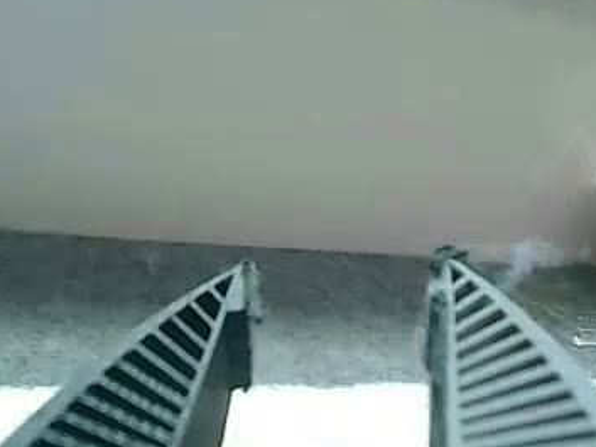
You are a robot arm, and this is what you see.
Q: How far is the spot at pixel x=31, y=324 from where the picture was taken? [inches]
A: Roughly 15.7 in from the viewpoint.
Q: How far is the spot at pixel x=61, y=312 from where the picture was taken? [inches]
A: Roughly 16.3 in from the viewpoint.
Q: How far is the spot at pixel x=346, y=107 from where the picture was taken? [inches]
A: Roughly 20.3 in from the viewpoint.
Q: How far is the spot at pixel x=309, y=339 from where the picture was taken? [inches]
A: Roughly 17.8 in from the viewpoint.
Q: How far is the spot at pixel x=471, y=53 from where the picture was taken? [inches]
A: Roughly 20.7 in from the viewpoint.
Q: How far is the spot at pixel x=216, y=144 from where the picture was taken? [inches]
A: Roughly 19.6 in from the viewpoint.
